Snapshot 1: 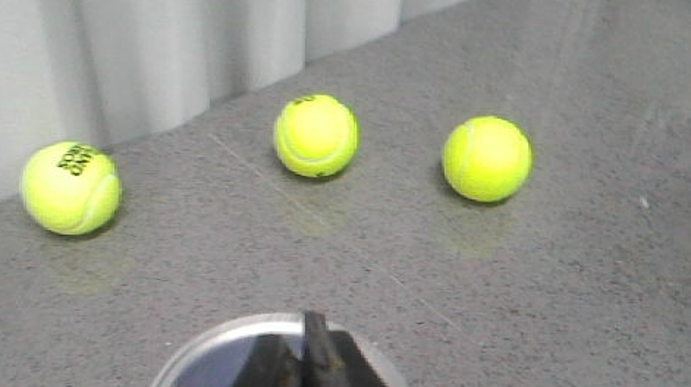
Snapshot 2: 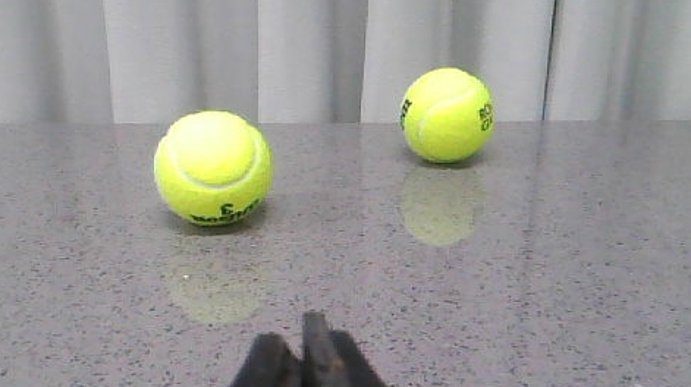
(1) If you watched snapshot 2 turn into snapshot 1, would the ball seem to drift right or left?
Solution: left
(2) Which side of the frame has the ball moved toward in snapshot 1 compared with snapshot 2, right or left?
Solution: left
